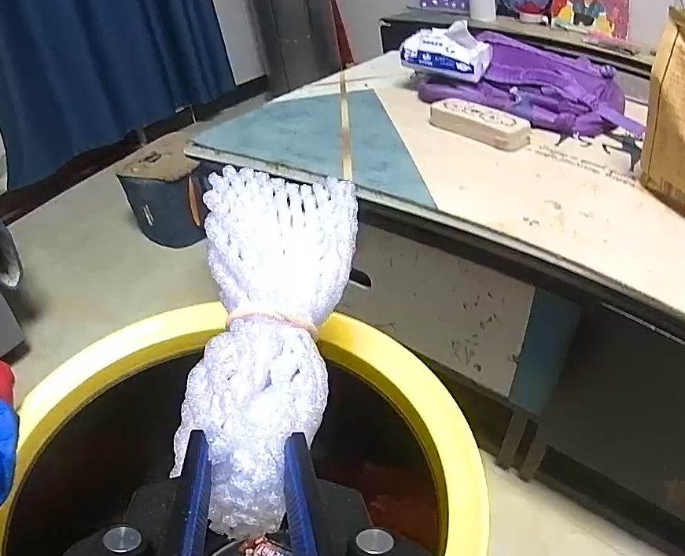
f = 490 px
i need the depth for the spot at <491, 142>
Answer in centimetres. about 65.5 cm
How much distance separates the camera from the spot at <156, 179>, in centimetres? about 118.2 cm
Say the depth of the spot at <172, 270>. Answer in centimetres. about 124.0 cm
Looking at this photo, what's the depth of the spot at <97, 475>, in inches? about 10.8 in
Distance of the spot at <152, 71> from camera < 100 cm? no
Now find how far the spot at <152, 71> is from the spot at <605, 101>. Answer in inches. about 72.2 in
